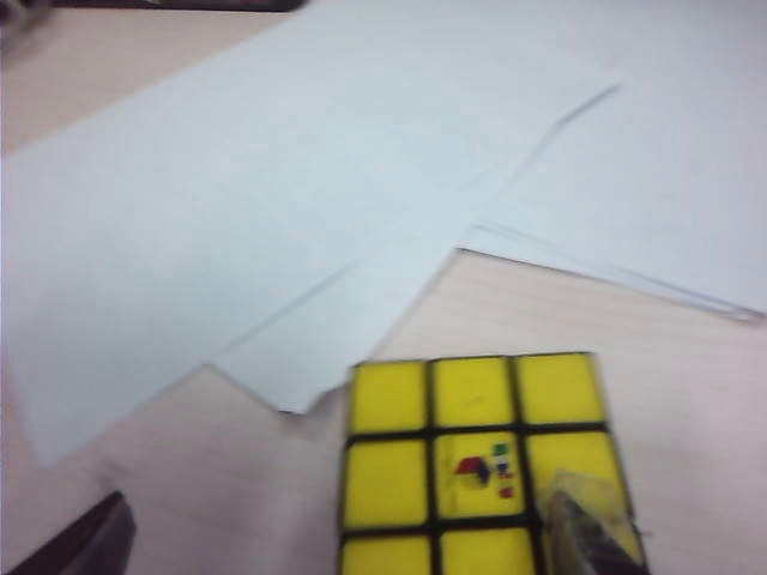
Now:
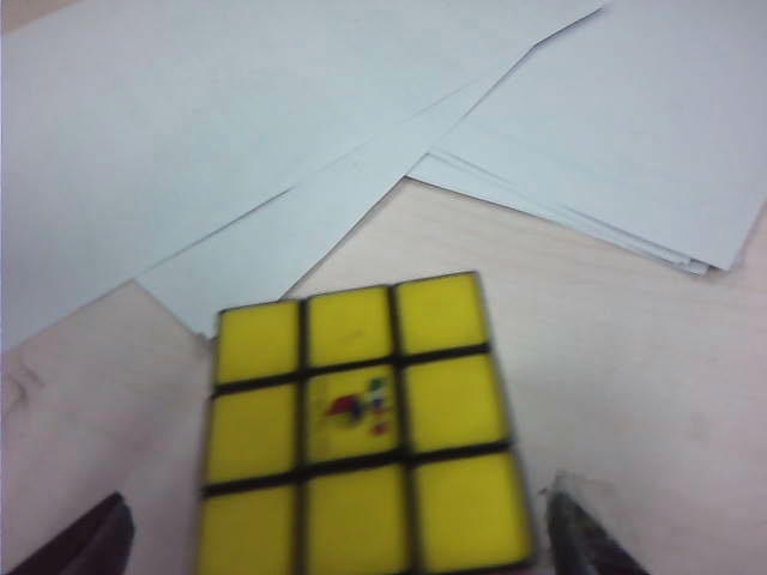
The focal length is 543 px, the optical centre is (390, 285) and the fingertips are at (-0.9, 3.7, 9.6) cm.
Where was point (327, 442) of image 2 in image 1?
[457, 500]
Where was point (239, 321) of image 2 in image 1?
[370, 376]
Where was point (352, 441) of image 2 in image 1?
[480, 501]
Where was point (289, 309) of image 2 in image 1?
[416, 369]
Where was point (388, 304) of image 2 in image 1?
[509, 374]
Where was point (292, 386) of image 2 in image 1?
[421, 443]
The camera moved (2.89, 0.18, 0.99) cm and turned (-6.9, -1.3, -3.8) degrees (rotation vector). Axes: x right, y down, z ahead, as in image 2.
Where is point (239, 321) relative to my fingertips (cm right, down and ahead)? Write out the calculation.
Match in image 1: (370, 376)
Lens distortion: small
Without the rotation = (370, 376) rotated by (6.9, 1.3, 3.8) degrees = (379, 309)
Shift in x = 379 − 239 = 140 px
Pixels from centre = 379 − 390 = -11 px
Depth = (focal length × move right − pixels from centre × move ahead) / shift = (543 × 2.89 − (-11) × 0.99) / 140 = (1569.27 − (-10.89)) / 140 = 1580.16 / 140 = 11.3 cm
Right of the camera = (x − centre x) × depth / focal length = (239 − 390) × 11.3 / 543 = -3.1 cm
Down from the camera = (y − centre y) × depth / focal length = (321 − 285) × 11.3 / 543 = 0.7 cm
From the fingertips = (right, down, depth) − fingertips = (-3.1, 0.7, 11.3) − (-0.9, 3.7, 9.6) = (-2.2, -3.0, 1.7) cm
If I closed now, would that point be between the fingertips? no
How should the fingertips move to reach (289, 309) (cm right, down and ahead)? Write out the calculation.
Match in image 1: (416, 369)
Lens distortion: small
Without the rotation = (416, 369) rotated by (6.9, 1.3, 3.8) degrees = (425, 305)
Shift in x = 425 − 289 = 136 px
Pixels from centre = 425 − 390 = 35 px
Depth = (focal length × move right − pixels from centre × move ahead) / shift = (543 × 2.89 − 35 × 0.99) / 136 = (1569.27 − 34.65) / 136 = 1534.62 / 136 = 11.3 cm
Right of the camera = (x − centre x) × depth / focal length = (289 − 390) × 11.3 / 543 = -2.1 cm
Down from the camera = (y − centre y) × depth / focal length = (309 − 285) × 11.3 / 543 = 0.5 cm
From the fingertips = (right, down, depth) − fingertips = (-2.1, 0.5, 11.3) − (-0.9, 3.7, 9.6) = (-1.2, -3.2, 1.7) cm
If I closed now, would that point be between the fingertips? no
